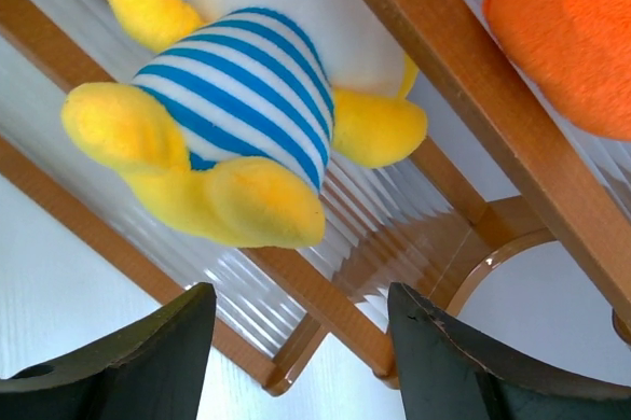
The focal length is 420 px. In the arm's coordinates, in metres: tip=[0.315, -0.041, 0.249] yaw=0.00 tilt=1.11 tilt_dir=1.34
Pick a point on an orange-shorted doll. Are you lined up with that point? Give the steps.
Orange-shorted doll: pixel (581, 45)
Where the gripper would land if it went straight down: (186, 301)
Offset right in the image ≈ 0.029 m
Offset up in the image ≈ 0.051 m
Image right, in the arm's axes = (cos(yaw), sin(yaw)) = (cos(0.00), sin(0.00)) = (1.000, 0.000)
Image up, in the arm's axes = (-sin(yaw), cos(yaw)) = (0.000, 1.000)
Move = offset right × image right + offset up × image up = 0.029 × (1.000, 0.000) + 0.051 × (0.000, 1.000) = (0.029, 0.051) m
Goal = tip + move = (0.315, -0.041) + (0.029, 0.051) = (0.344, 0.010) m
Distance to move = √(0.029² + 0.051²) = 0.059 m
Lined up (within 0.02 m)? 0.059 ≥ 0.02, so no
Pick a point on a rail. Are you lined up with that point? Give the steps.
Rail: pixel (474, 89)
Where the gripper would land if it went straight down: (186, 301)
Offset right in the image ≈ 0.026 m
Offset up in the image ≈ 0.054 m
Image right, in the arm's axes = (cos(yaw), sin(yaw)) = (cos(0.00), sin(0.00)) = (1.000, 0.000)
Image up, in the arm's axes = (-sin(yaw), cos(yaw)) = (0.000, 1.000)
Move = offset right × image right + offset up × image up = 0.026 × (1.000, 0.000) + 0.054 × (0.000, 1.000) = (0.026, 0.054) m
Goal = tip + move = (0.315, -0.041) + (0.026, 0.054) = (0.341, 0.013) m
Distance to move = √(0.026² + 0.054²) = 0.060 m
Lined up (within 0.02 m)? 0.060 ≥ 0.02, so no
